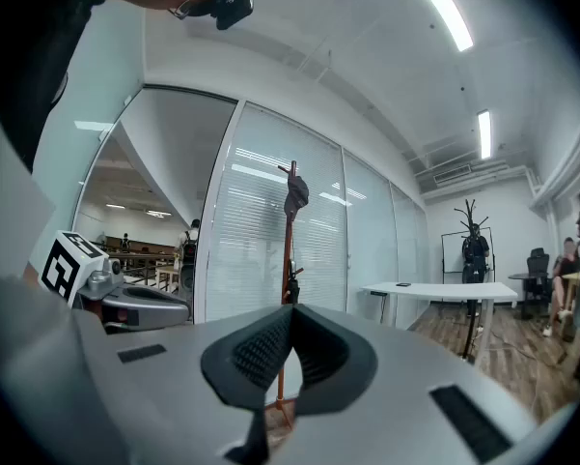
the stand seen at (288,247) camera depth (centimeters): 75.0
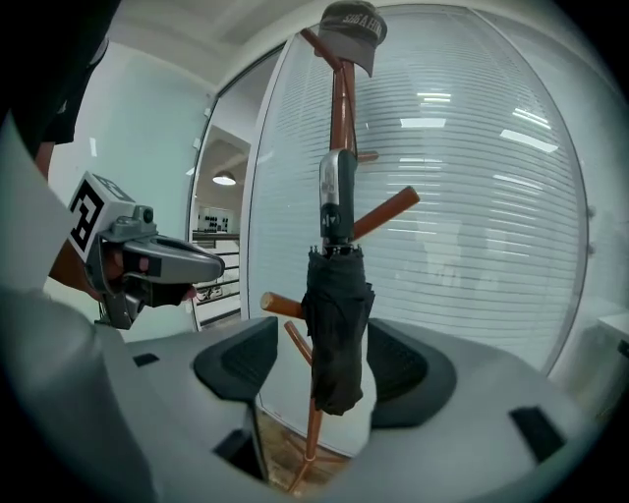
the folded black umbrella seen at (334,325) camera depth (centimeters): 10.2
